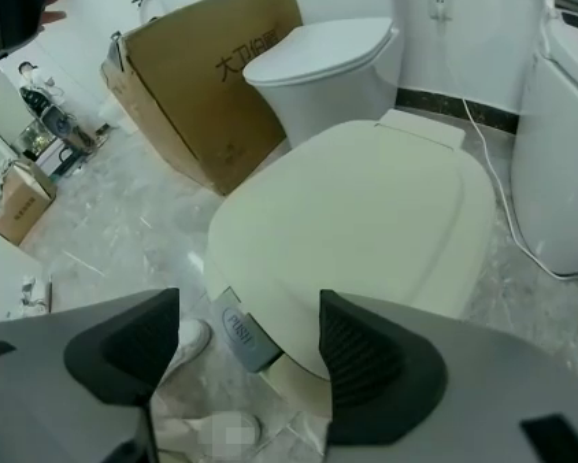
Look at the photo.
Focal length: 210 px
Q1. How much distance lies between the surface at [381, 119] and the surface at [219, 281], point to point (m)?
A1. 0.25 m

Q2. Distance of the surface at [219, 281] from the lens (m)?
A2. 0.16 m

Q3. Straight-line distance, the surface at [311, 225] to the surface at [95, 211] (m)?
A3. 1.58 m

Q4. Work out how far the surface at [381, 119] is from the camera's viewpoint. I need it in m.
A4. 0.23 m

Q5. closest to cam between the surface at [311, 225] and the surface at [95, 211]?
A5. the surface at [311, 225]

